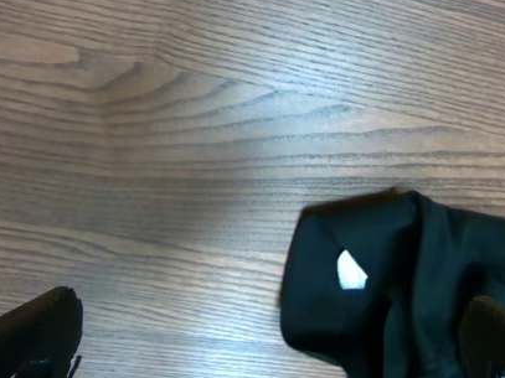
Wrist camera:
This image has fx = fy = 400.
From the fingertips, how far forward (along the gripper axis) is the cloth at pixel (439,254)?
Answer:
~18.4 centimeters
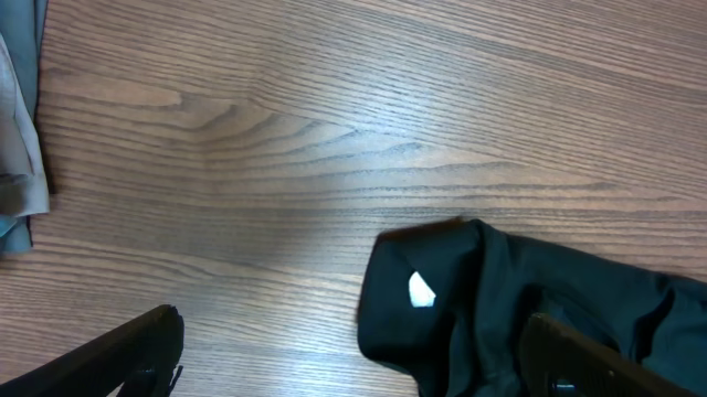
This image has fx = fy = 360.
From the fingertips, how far forward (along the gripper axis) is the cloth at pixel (499,277)?
Answer:
~17.9 centimeters
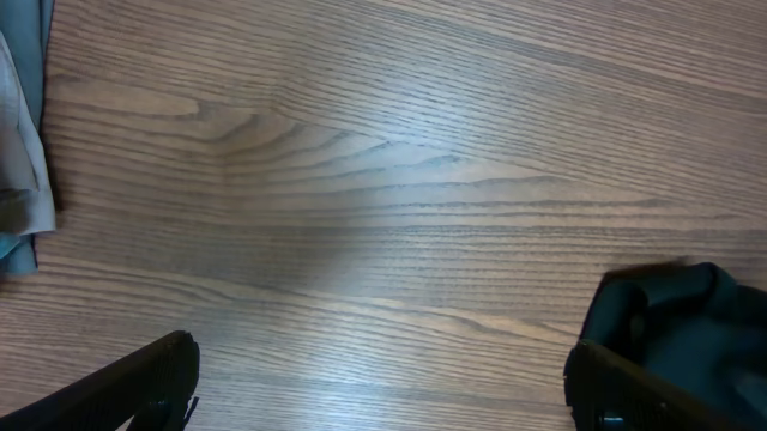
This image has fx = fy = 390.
From the fingertips, how far forward (along the gripper axis) is the cloth at pixel (675,316)?
Answer:
~16.6 centimeters
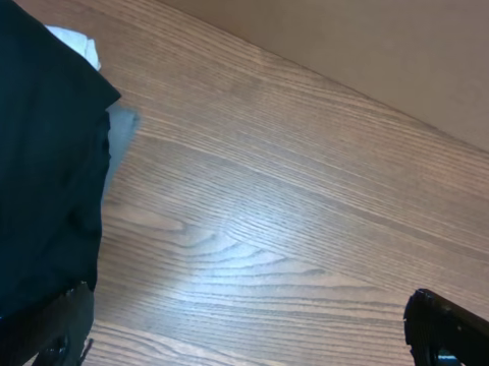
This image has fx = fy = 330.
From the fingertips, how far forward (along the gripper axis) is the fabric at pixel (16,146)?
Answer:
~13.2 centimeters
